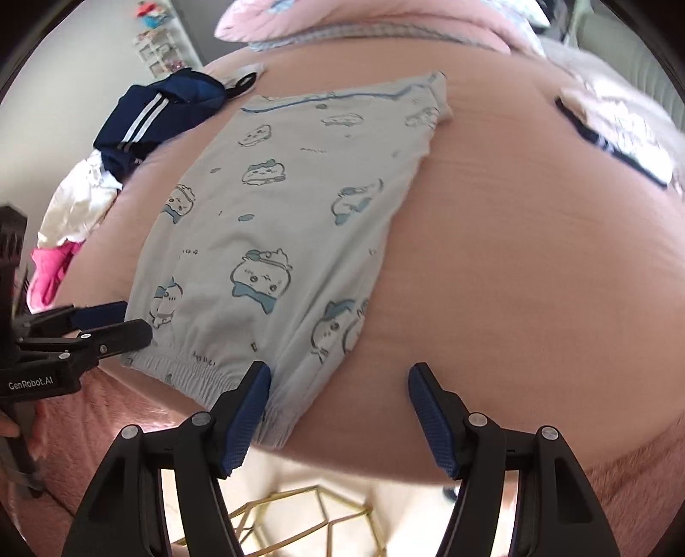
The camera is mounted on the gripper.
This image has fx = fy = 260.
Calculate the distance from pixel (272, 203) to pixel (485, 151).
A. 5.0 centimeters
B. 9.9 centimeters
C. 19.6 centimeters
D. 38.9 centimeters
C
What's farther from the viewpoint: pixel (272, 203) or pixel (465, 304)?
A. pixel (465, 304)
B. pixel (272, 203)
B
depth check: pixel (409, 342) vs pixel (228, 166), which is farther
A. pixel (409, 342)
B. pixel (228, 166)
B
